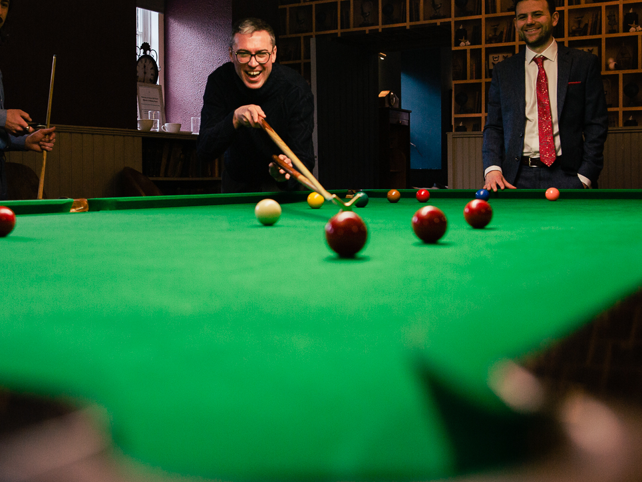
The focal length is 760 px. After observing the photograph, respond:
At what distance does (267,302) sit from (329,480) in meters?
0.48

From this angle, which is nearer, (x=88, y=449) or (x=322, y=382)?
(x=88, y=449)

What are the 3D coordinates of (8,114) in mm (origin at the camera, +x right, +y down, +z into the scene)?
(-1457, -588, 3452)

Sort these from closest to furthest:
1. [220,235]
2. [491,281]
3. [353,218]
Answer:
[491,281], [353,218], [220,235]

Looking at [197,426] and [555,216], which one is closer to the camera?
[197,426]

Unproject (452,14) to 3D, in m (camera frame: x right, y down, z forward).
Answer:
(1.26, -2.17, 7.33)

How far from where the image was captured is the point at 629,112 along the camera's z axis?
266 inches

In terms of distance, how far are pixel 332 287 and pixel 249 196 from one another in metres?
2.33

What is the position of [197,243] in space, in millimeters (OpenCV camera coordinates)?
(-230, 4, 1415)

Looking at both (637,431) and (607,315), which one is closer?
(637,431)

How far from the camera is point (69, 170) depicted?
5.55 meters

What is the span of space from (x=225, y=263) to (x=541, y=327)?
60cm

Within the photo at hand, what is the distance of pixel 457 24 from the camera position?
7.31 m

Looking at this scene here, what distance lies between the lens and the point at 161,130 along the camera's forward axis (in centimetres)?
692

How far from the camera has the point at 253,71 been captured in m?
3.79

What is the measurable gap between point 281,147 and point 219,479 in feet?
9.59

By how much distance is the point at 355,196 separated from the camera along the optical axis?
295 cm

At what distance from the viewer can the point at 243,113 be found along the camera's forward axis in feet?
11.0

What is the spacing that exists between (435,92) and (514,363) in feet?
43.9

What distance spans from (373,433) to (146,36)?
772 cm

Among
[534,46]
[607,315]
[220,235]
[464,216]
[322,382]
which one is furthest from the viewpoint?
[534,46]

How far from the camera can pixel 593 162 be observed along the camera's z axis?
4621 millimetres

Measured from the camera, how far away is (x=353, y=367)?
481 mm
